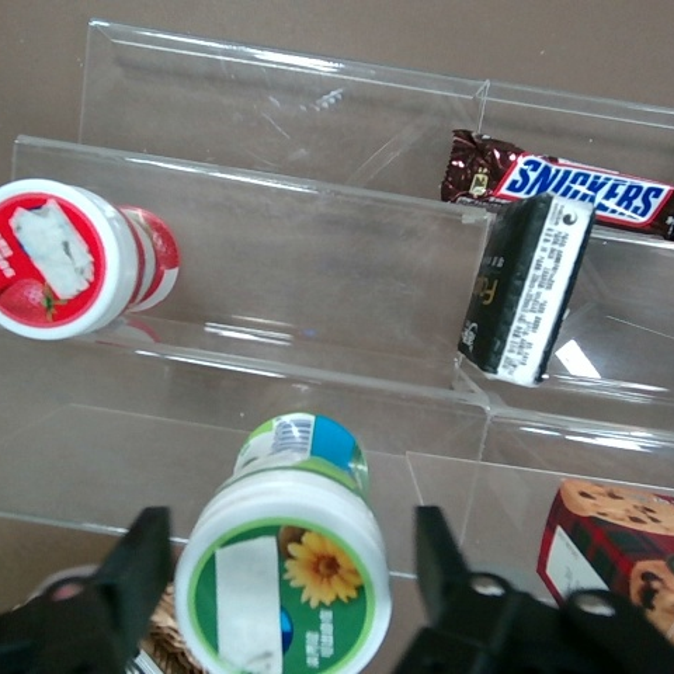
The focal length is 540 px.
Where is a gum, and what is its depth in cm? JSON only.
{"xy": [284, 576], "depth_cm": 13.0}
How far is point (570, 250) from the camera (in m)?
0.208
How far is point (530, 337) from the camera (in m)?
0.214
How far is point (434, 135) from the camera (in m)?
0.341
